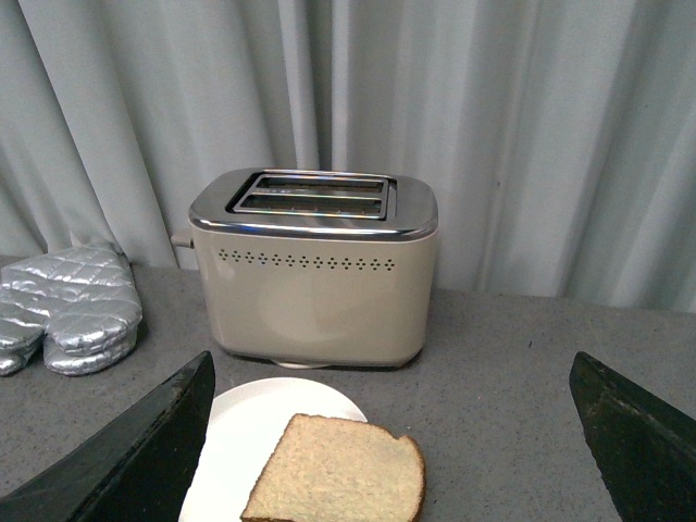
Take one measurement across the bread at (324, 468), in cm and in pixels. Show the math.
Physical size ≈ 13.5 cm
Edges: (264, 468), (424, 468)
Size in the image = 424 − 264 = 160 px
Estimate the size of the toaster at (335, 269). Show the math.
Physical size ≈ 23.7 cm
Edges: (198, 262), (432, 274)
Size in the image = √((432 − 198)² + (274 − 262)²) = 234 px
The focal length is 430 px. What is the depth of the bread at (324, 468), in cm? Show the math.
Distance = focal length × physical size / size in the image = 430 × 13.5 / 160 = 36.3 cm
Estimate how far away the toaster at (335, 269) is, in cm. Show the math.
Distance = focal length × physical size / size in the image = 430 × 23.7 / 234 = 43.6 cm
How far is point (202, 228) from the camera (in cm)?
41.1
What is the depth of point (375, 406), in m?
0.449
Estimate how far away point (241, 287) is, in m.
0.439
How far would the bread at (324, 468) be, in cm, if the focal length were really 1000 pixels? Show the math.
Distance = focal length × physical size / size in the image = 1000 × 13.5 / 160 = 84.4 cm
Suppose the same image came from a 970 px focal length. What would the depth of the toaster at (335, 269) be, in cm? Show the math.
Distance = focal length × physical size / size in the image = 970 × 23.7 / 234 = 98.2 cm
